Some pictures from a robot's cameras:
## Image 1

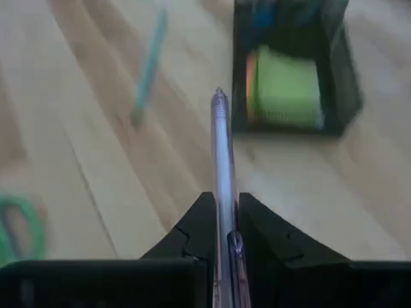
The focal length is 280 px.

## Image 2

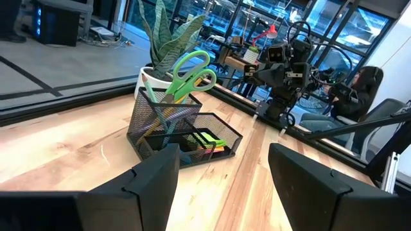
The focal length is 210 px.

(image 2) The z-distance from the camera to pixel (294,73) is 55 centimeters.
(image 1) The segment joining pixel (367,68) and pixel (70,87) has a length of 34 centimeters.
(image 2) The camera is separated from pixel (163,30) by 47 centimeters.
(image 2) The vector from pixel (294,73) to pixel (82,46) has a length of 377 centimeters.
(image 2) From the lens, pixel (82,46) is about 337 centimeters away.
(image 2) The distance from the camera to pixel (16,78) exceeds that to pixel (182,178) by 156 centimeters.
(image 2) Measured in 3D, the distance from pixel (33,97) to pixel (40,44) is 151 centimeters.
